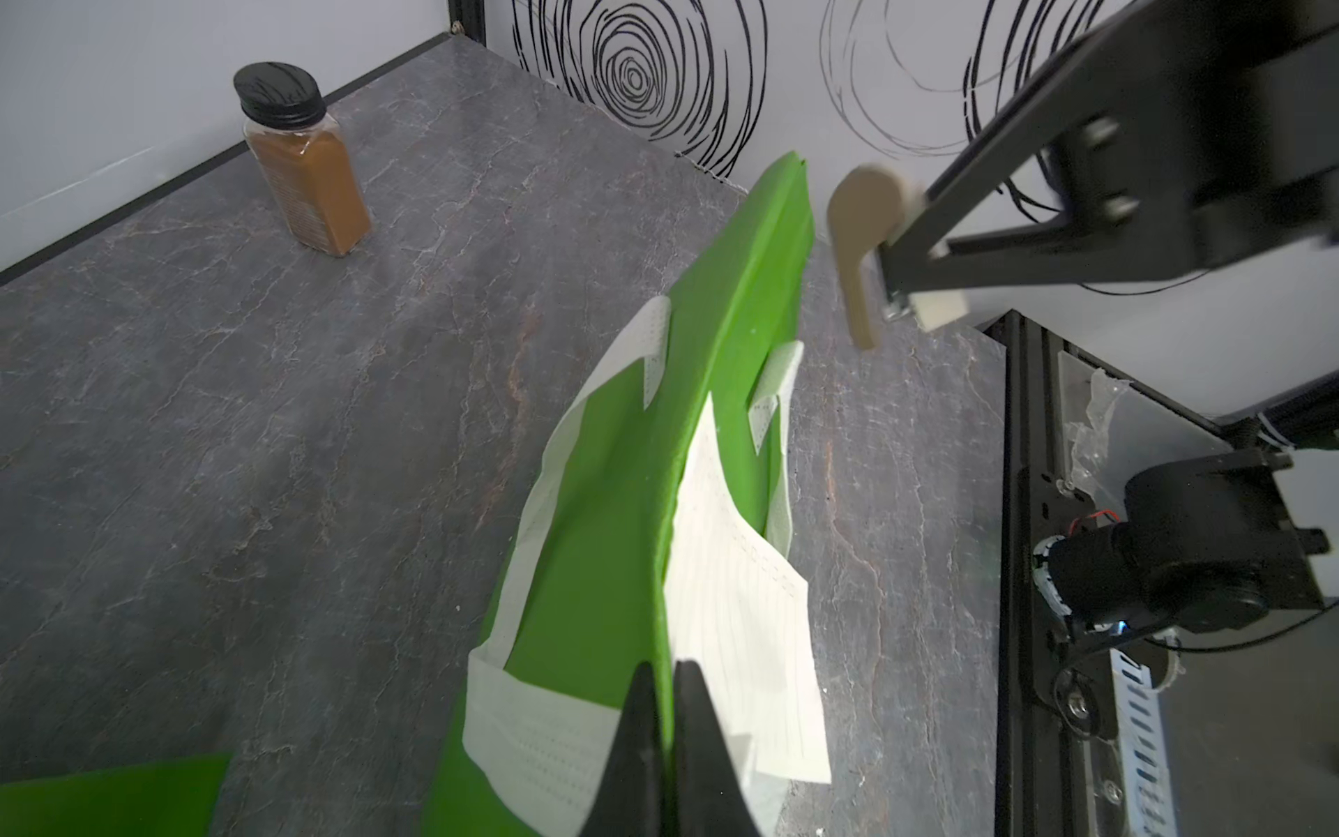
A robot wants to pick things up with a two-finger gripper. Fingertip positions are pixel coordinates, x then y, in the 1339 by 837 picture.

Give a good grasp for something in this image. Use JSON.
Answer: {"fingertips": [[234, 143], [351, 128]]}

